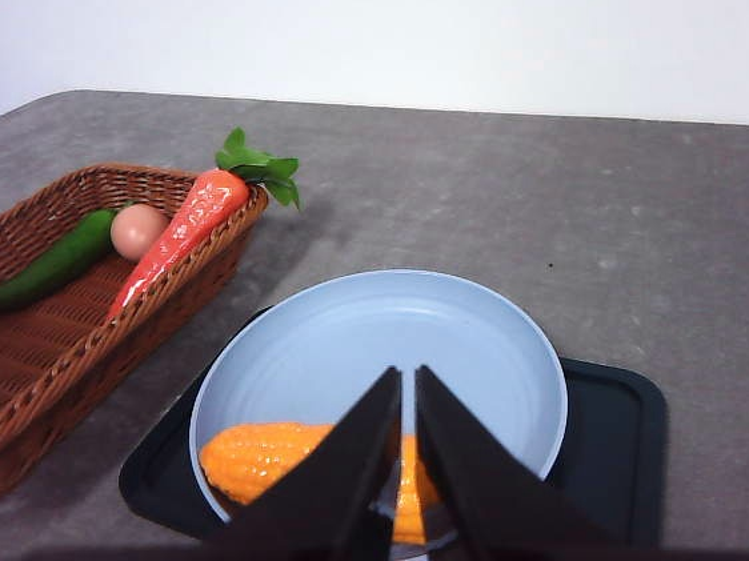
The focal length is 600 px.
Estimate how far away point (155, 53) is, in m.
0.830
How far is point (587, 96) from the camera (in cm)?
65.3
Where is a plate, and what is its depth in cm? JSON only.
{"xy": [304, 361], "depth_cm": 37.6}
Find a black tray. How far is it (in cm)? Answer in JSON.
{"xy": [609, 467], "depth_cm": 30.2}
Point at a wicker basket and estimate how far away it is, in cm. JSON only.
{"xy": [64, 361], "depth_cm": 31.9}
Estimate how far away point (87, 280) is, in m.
0.467
